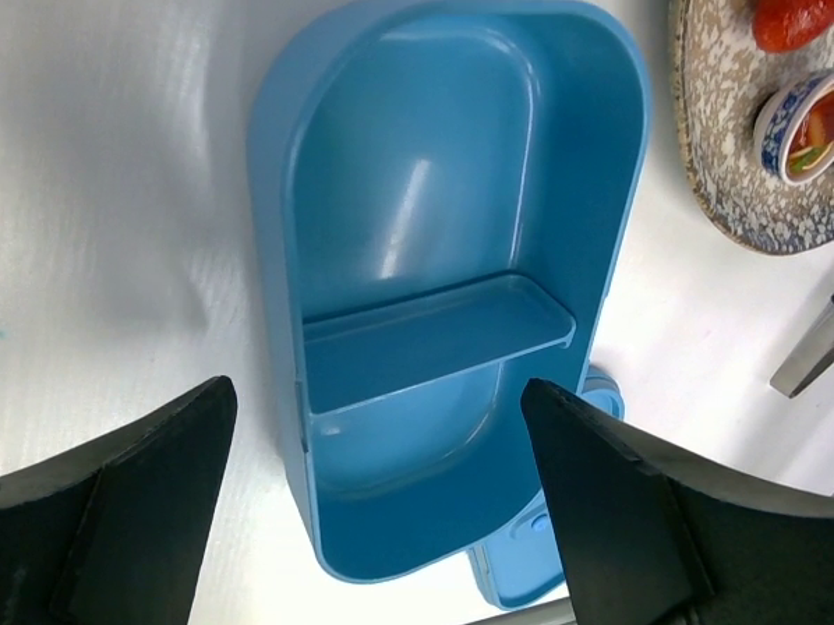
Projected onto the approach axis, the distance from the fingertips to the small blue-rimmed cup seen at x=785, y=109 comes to 10.6 centimeters.
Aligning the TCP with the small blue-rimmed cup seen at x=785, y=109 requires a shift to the right.
